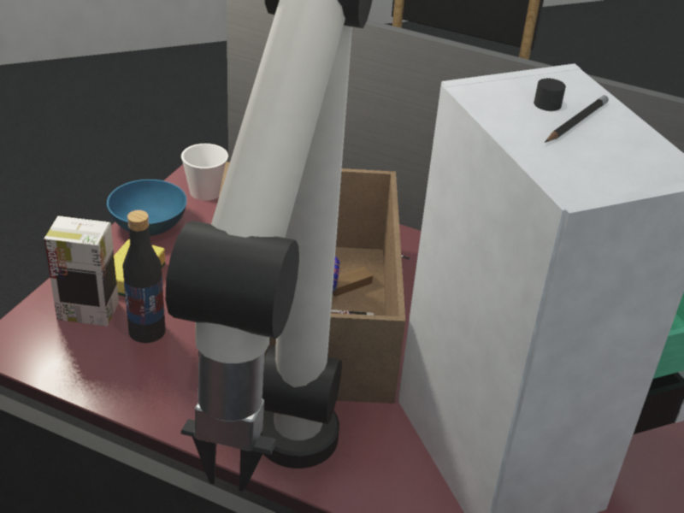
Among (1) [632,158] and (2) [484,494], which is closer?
(1) [632,158]

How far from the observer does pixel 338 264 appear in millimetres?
1647

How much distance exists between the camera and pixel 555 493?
50.70 inches

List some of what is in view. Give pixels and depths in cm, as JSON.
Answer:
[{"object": "pencil", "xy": [577, 118], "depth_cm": 111.1}, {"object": "block", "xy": [352, 280], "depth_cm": 170.4}]

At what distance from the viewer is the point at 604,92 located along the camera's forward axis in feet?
3.893

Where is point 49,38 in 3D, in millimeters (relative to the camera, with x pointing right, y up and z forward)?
(-1143, 853, 3795)

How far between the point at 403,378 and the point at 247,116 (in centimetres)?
64.9

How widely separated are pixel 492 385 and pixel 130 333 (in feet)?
2.150

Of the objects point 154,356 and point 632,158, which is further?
point 154,356

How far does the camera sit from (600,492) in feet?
4.364

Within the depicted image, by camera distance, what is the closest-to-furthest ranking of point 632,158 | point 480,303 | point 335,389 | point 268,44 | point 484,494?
point 268,44
point 632,158
point 480,303
point 484,494
point 335,389

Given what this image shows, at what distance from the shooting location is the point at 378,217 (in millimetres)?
1768

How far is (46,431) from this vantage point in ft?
3.865

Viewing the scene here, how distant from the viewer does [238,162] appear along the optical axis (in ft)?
2.993

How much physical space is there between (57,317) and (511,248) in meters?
0.845

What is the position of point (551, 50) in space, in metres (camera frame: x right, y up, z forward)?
(0.902, 0.887, 4.193)

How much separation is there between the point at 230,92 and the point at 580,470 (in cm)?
119.2

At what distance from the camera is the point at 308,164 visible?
1.114m
